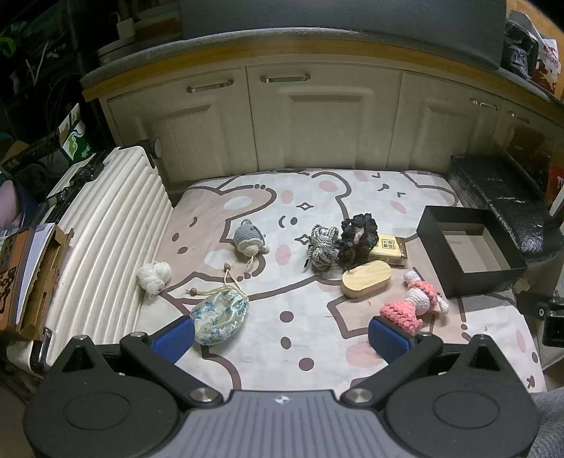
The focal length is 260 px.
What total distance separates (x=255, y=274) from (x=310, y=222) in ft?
0.541

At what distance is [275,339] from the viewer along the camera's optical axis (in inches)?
14.81

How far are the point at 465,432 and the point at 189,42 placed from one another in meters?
0.606

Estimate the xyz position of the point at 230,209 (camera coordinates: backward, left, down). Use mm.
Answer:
(-585, 116, -110)

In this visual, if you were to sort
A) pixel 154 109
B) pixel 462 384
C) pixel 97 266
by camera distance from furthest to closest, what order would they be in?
pixel 154 109 → pixel 97 266 → pixel 462 384

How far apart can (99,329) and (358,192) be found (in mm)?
597

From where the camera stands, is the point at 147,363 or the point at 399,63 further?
the point at 399,63

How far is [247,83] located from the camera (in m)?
0.482

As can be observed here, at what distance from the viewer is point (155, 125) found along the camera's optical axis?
535mm

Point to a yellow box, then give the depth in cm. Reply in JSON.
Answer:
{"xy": [390, 248], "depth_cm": 44.5}

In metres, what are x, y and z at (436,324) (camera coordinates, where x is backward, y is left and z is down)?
(-0.366, -0.252, 0.108)

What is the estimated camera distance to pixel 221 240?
52.2 centimetres

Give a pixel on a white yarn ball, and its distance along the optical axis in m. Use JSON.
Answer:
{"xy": [153, 277], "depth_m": 0.432}

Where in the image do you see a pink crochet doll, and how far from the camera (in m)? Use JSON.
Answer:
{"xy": [414, 305], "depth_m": 0.354}

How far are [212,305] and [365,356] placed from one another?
241mm

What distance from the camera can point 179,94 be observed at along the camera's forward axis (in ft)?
1.578

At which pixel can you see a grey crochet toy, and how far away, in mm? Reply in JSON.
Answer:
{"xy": [249, 239], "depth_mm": 461}

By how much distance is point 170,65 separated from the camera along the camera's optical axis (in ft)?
1.320

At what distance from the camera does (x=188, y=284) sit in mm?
457

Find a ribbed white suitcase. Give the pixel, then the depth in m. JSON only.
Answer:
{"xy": [102, 246], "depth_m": 0.350}

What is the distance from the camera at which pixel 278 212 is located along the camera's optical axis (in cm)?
56.3

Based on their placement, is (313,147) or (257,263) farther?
(313,147)

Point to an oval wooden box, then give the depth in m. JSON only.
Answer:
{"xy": [367, 280], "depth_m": 0.408}
